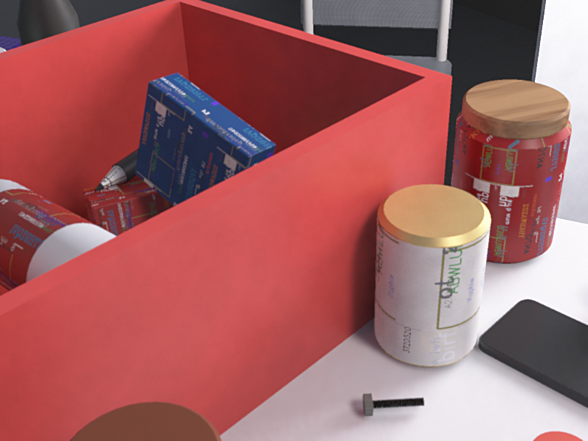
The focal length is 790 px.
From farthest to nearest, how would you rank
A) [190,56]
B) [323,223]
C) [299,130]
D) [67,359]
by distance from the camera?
[190,56]
[299,130]
[323,223]
[67,359]

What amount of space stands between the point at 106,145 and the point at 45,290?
371 mm

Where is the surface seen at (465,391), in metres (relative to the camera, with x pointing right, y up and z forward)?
(0.116, -0.116, 0.536)

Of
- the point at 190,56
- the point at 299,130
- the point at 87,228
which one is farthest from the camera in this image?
the point at 190,56

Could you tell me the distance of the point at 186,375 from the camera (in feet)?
1.521

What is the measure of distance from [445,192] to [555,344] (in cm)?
13.5

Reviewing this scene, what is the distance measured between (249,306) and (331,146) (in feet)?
0.360

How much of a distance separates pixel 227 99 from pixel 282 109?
0.074m

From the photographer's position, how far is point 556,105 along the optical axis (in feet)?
1.979

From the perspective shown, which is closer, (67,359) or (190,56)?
(67,359)

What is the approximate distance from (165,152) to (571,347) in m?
0.314

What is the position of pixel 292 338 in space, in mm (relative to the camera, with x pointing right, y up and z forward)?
(-1, -79, 531)

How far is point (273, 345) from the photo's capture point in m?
0.518

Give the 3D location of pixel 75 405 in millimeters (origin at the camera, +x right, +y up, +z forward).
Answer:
(-112, -95, 407)

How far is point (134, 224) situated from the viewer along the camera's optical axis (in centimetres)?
60.0

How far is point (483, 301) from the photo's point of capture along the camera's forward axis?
0.614m

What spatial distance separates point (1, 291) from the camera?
64.2 cm

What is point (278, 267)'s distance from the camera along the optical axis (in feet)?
1.610

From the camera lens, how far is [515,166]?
0.597m

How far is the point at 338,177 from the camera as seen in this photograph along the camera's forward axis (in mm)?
502

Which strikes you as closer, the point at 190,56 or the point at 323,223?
the point at 323,223

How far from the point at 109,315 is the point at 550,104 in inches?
14.95
